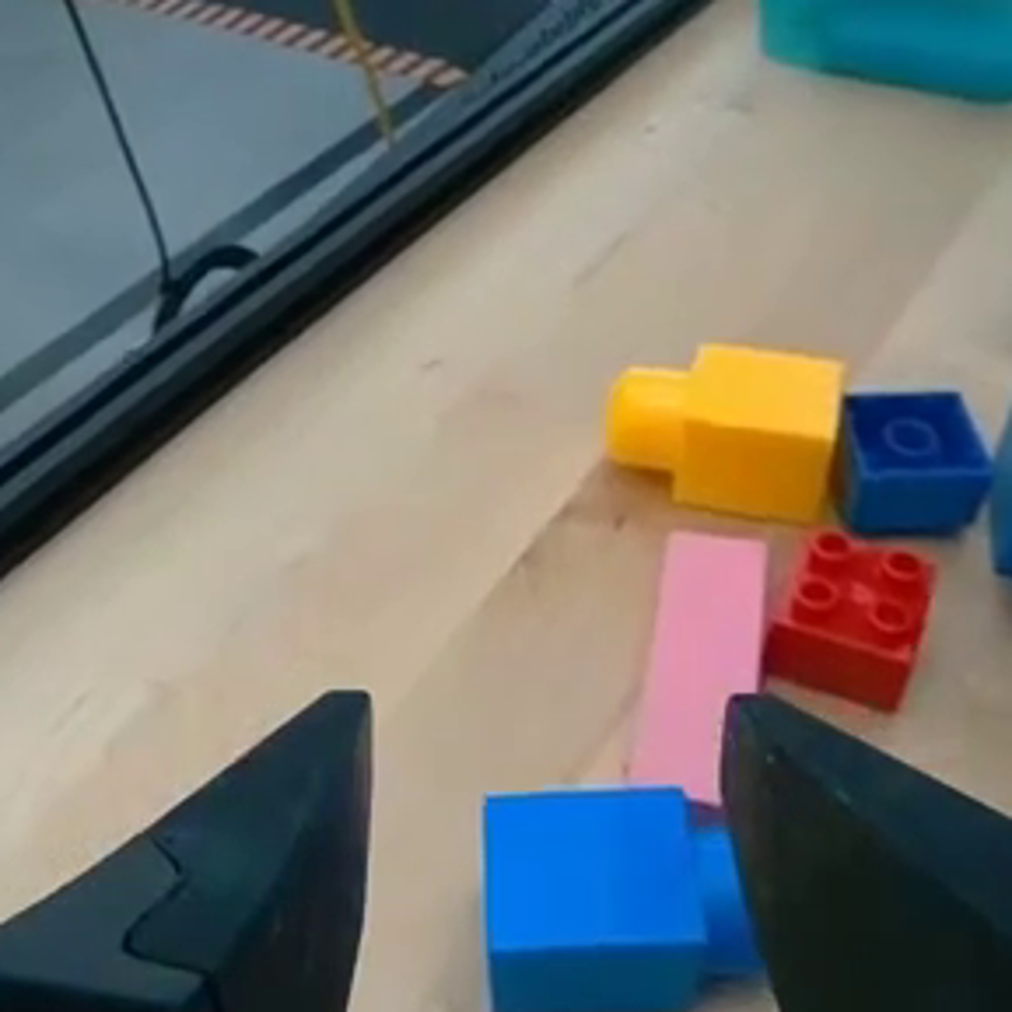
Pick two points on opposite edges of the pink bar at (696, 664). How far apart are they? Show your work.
True size ≈ 2.4 cm
Endpoints: (651, 656), (761, 677)
Apparent size = sqrt((761 - 651)^2 + (677 - 656)^2) = 112 px
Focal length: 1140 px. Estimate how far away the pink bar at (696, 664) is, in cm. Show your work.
Depth = focal length * true size / apparent size = 1140 * 2.4 / 112 = 24.4 cm
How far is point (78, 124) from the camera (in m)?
2.316
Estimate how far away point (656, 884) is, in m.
0.198
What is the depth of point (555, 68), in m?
0.456
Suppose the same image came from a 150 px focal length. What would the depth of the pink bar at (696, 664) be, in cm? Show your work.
Depth = focal length * true size / apparent size = 150 * 2.4 / 112 = 3.2 cm
